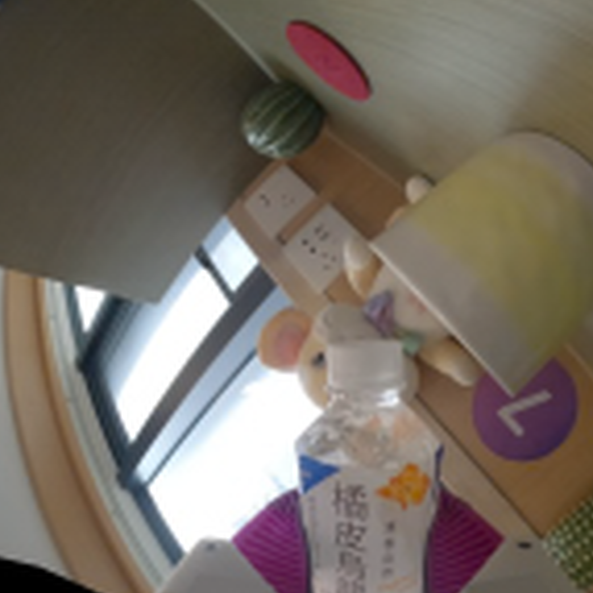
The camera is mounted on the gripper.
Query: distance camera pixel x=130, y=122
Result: around 37 cm
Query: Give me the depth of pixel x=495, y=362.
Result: around 11 cm
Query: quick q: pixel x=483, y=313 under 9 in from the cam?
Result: yes
